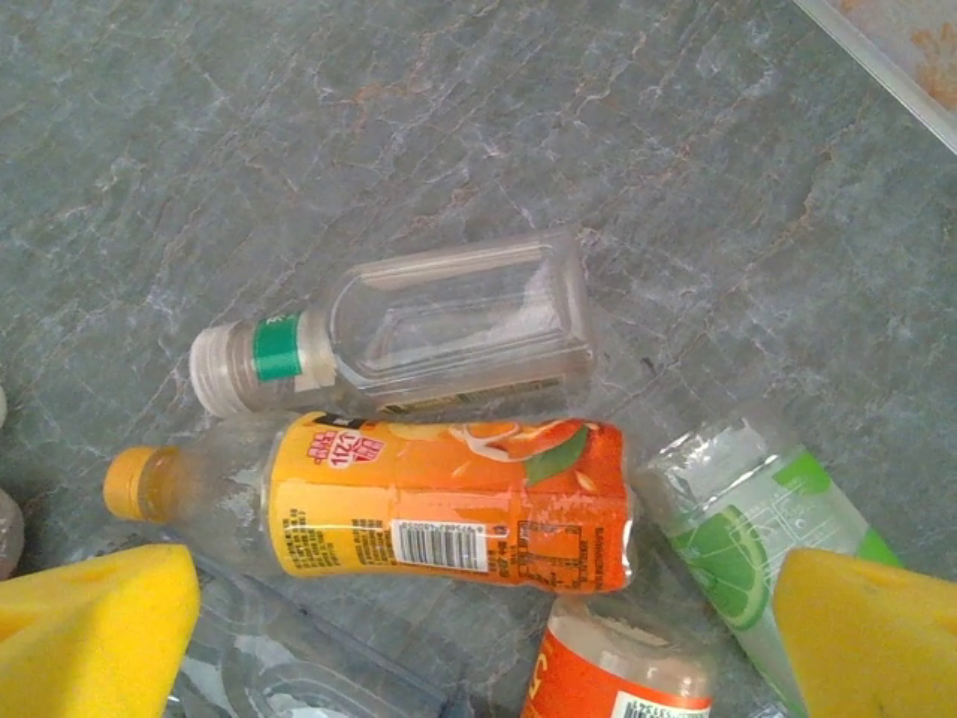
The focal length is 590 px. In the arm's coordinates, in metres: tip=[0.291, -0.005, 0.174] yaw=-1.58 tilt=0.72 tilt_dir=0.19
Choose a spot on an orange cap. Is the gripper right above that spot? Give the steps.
Orange cap: at (121, 486)
Going straight down, the gripper lands at: (538, 537)
Gap right in the image: about -0.164 m
Gap up in the image: about 0.015 m
Image right, in the arm's axes = (cos(yaw), sin(yaw)) = (cos(-1.58), sin(-1.58)) = (-0.009, -1.000)
Image up, in the arm's axes = (-sin(yaw), cos(yaw)) = (1.000, -0.009)
Move = gap right * image right + gap up * image up = -0.164 * (-0.009, -1.000) + 0.015 * (1.000, -0.009) = (0.016, 0.164) m
Target = tip + move = (0.291, -0.005) + (0.016, 0.164) = (0.307, 0.159) m
Distance to move = sqrt(0.016^2 + 0.164^2) = 0.165 m
Lined up (within 0.02 m)? 0.165 >= 0.02, so no
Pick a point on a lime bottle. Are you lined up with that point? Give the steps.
Lime bottle: at (736, 492)
Going straight down, the gripper lands at: (538, 537)
Gap right in the image: about 0.064 m
Gap up in the image: about 0.014 m
Image right, in the arm's axes = (cos(yaw), sin(yaw)) = (cos(-1.58), sin(-1.58)) = (-0.009, -1.000)
Image up, in the arm's axes = (-sin(yaw), cos(yaw)) = (1.000, -0.009)
Move = gap right * image right + gap up * image up = 0.064 * (-0.009, -1.000) + 0.014 * (1.000, -0.009) = (0.013, -0.064) m
Target = tip + move = (0.291, -0.005) + (0.013, -0.064) = (0.304, -0.069) m
Distance to move = sqrt(0.013^2 + (-0.064)^2) = 0.065 m
Lined up (within 0.02 m)? 0.065 >= 0.02, so no
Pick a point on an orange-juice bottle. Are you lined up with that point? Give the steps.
Orange-juice bottle: at (280, 492)
Going straight down, the gripper lands at: (538, 537)
Gap right in the image: about -0.090 m
Gap up in the image: about 0.014 m
Image right, in the arm's axes = (cos(yaw), sin(yaw)) = (cos(-1.58), sin(-1.58)) = (-0.009, -1.000)
Image up, in the arm's axes = (-sin(yaw), cos(yaw)) = (1.000, -0.009)
Move = gap right * image right + gap up * image up = -0.090 * (-0.009, -1.000) + 0.014 * (1.000, -0.009) = (0.015, 0.090) m
Target = tip + move = (0.291, -0.005) + (0.015, 0.090) = (0.306, 0.085) m
Distance to move = sqrt(0.015^2 + 0.090^2) = 0.091 m
Lined up (within 0.02 m)? 0.091 >= 0.02, so no
